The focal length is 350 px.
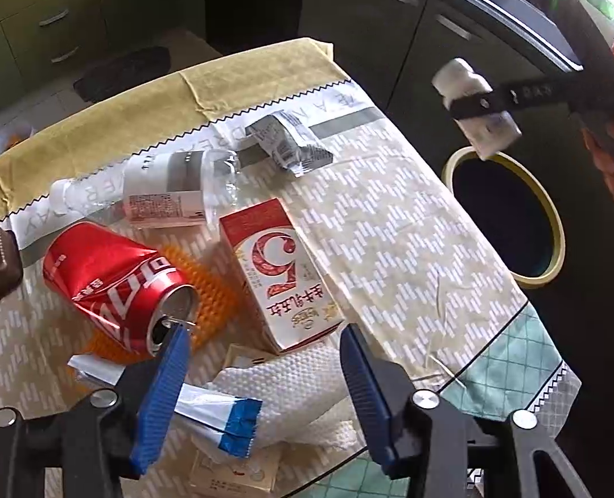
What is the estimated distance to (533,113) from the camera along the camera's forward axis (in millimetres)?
604

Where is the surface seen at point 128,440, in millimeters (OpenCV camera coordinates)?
(-41, 47, 67)

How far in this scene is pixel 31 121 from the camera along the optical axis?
1.184 metres

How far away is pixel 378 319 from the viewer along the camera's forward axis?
0.934 feet

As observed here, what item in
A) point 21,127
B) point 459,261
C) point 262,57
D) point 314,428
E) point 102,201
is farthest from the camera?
point 21,127

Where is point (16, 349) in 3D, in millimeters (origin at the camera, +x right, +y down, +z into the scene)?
(-243, 88, 213)

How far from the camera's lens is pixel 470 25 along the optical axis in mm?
592

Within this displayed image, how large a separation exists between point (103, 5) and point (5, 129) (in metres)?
0.723

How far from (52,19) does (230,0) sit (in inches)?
31.73

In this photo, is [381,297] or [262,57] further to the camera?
[262,57]

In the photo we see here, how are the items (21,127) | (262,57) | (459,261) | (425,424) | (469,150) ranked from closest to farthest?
1. (425,424)
2. (459,261)
3. (262,57)
4. (469,150)
5. (21,127)

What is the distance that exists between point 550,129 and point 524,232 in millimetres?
297

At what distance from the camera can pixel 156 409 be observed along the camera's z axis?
0.271 ft

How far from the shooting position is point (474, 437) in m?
0.074

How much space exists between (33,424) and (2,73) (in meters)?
1.758

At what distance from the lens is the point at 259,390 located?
0.214 metres

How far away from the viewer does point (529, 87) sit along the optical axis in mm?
180

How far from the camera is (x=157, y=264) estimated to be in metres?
0.214

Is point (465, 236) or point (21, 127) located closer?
point (465, 236)

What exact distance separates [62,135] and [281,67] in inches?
10.77

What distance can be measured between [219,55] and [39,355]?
1.585 meters

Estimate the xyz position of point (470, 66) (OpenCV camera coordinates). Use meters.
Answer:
(0.386, -0.408, 0.660)

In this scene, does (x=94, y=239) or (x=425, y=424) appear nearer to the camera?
(x=425, y=424)
